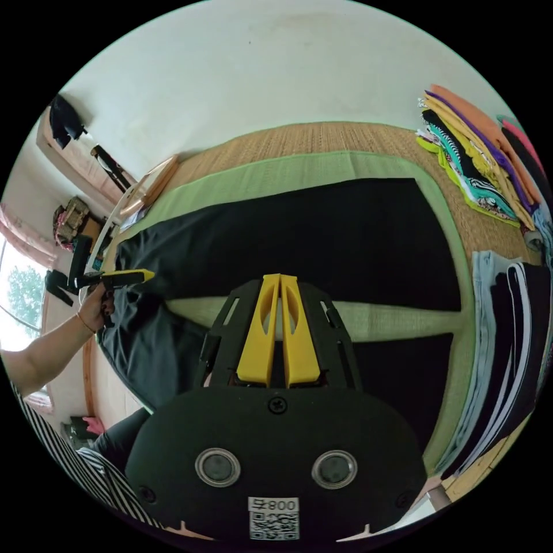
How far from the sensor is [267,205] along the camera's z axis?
0.368m

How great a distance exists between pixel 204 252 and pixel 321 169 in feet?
1.235

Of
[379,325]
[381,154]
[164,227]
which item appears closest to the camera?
[379,325]

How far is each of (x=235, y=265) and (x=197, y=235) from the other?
173mm

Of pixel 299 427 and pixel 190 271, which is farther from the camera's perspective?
pixel 190 271

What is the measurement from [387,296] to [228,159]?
2.344 feet

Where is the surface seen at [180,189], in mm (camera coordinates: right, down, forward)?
(-439, -410, 575)

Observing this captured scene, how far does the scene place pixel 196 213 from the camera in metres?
0.445

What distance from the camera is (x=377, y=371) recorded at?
0.193 metres

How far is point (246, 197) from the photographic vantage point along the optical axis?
0.404 meters

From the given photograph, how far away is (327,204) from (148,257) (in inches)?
21.64

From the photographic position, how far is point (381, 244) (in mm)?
257

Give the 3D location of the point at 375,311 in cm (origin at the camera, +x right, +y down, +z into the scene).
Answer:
(15.1, 4.7, 22.6)

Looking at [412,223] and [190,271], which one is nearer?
[412,223]

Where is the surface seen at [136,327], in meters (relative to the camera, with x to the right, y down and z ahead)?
(-0.427, 0.136, 0.361)

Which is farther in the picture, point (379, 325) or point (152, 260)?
point (152, 260)

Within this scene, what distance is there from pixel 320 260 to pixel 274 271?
3.42 inches

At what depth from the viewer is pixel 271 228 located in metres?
0.339

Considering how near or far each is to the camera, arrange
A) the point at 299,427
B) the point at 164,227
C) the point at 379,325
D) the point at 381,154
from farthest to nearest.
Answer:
the point at 164,227, the point at 381,154, the point at 379,325, the point at 299,427

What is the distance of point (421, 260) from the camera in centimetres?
22.4

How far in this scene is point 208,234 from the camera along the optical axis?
39.0 cm

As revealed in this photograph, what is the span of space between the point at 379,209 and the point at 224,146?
2.495 feet

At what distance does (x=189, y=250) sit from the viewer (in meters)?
0.389
